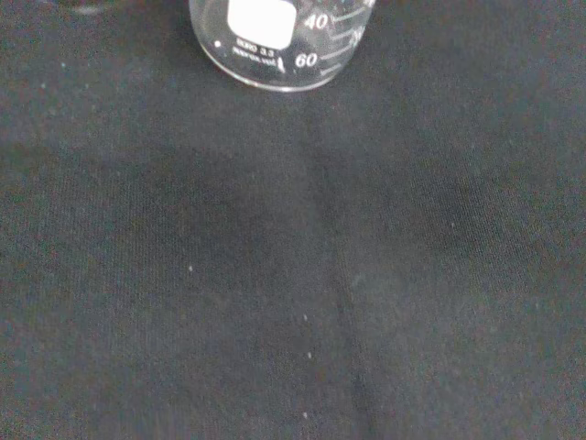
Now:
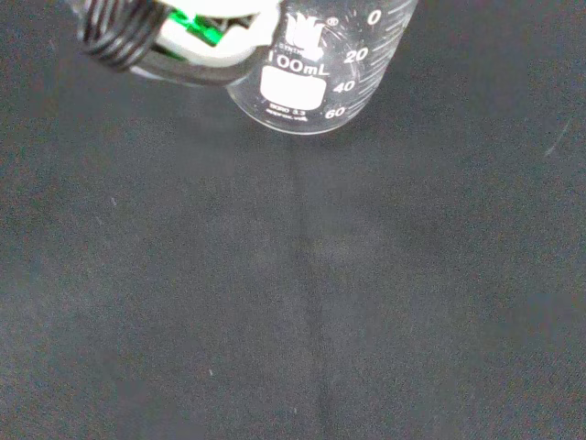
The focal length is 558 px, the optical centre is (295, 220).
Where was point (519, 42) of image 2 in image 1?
out of view
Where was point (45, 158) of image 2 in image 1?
out of view
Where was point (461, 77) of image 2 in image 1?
out of view
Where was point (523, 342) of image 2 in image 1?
out of view
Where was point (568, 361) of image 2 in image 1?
out of view
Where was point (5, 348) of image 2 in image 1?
out of view
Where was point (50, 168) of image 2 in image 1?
out of view
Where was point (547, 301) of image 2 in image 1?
out of view
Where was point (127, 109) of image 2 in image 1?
out of view
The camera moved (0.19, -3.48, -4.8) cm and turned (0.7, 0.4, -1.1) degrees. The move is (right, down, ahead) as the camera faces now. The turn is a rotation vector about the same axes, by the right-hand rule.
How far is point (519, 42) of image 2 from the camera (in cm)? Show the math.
In image 1: out of view, so can't triangulate
Depth ≈ 29.5 cm
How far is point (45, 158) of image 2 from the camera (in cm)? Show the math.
In image 1: out of view, so can't triangulate
Depth ≈ 20.0 cm
